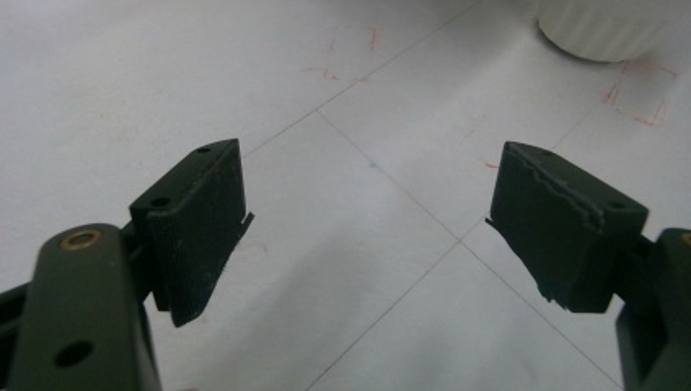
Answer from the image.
1. Could you estimate how far the spot at pixel (158,210) is from the camera?
A: 145 millimetres
B: 16 millimetres
C: 34 millimetres
D: 70 millimetres
D: 70 millimetres
2. Determine whether the spot at pixel (155,246) is positioned farther from the camera than the spot at pixel (404,140).
A: Yes
B: No
B: No
3. Need the closer of the spot at pixel (554,145) and the spot at pixel (554,352) to the camera.
A: the spot at pixel (554,145)
B: the spot at pixel (554,352)
B: the spot at pixel (554,352)
4. Identify the one closer to the camera: the spot at pixel (561,342) or the spot at pixel (336,165).
A: the spot at pixel (561,342)
B: the spot at pixel (336,165)
A: the spot at pixel (561,342)
5. need distance the spot at pixel (554,352) to the spot at pixel (554,145)
A: 92 millimetres
B: 163 millimetres
A: 92 millimetres
6. Judging from the image, how far is the spot at pixel (404,140) from the spot at pixel (336,165)?
A: 123 millimetres
B: 65 millimetres
C: 35 millimetres
C: 35 millimetres
7. I'm wondering how far the spot at pixel (561,342) is from the spot at pixel (158,210).
A: 133 millimetres
B: 252 millimetres
C: 478 millimetres
D: 908 millimetres
A: 133 millimetres
